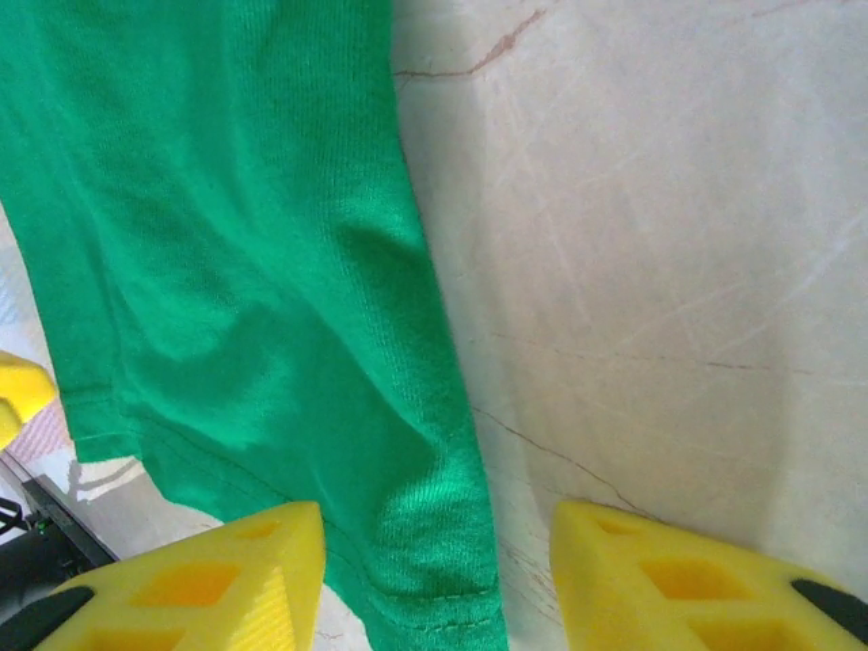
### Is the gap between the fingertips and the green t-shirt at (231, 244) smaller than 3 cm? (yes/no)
No.

